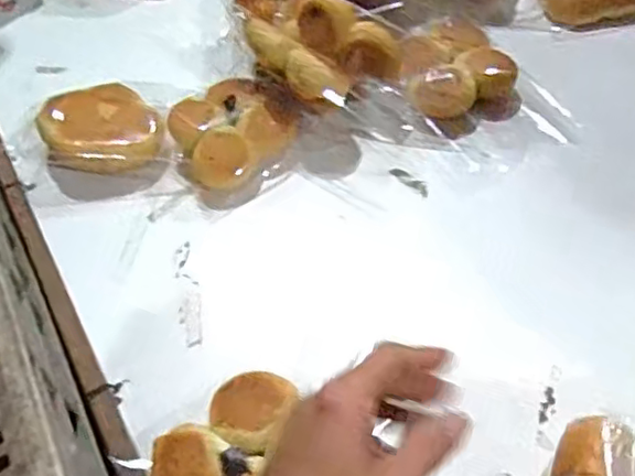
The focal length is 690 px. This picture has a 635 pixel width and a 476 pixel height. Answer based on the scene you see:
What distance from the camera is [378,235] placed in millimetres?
620

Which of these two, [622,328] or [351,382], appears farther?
[622,328]

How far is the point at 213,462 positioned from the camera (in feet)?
1.525

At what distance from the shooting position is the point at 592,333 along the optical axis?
0.564 meters

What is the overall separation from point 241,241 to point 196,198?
6.9 centimetres

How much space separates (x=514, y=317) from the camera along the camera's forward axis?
57.5cm

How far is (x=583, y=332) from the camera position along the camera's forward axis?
56.5cm

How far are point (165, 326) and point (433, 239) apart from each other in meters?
0.244

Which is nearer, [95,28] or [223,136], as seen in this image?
[223,136]

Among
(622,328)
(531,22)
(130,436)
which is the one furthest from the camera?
(531,22)

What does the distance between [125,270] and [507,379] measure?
334 mm

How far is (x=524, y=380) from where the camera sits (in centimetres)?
52.9

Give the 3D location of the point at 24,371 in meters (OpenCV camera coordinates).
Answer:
(-0.180, 0.082, 0.421)

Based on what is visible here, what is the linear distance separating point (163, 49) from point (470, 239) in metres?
0.454

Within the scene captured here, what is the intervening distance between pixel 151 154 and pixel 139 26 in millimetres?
252

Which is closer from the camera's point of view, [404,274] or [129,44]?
[404,274]

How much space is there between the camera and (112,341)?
0.563 meters

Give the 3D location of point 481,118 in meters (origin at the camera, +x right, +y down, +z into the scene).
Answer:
(0.163, -0.120, 0.685)

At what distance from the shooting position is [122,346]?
560 millimetres

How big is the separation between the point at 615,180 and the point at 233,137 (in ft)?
1.177

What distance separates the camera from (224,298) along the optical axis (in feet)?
1.930

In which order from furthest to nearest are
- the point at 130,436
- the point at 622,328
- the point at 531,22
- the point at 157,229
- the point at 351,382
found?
the point at 531,22 → the point at 157,229 → the point at 622,328 → the point at 130,436 → the point at 351,382

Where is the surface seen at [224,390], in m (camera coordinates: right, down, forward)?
(-0.067, 0.109, 0.494)
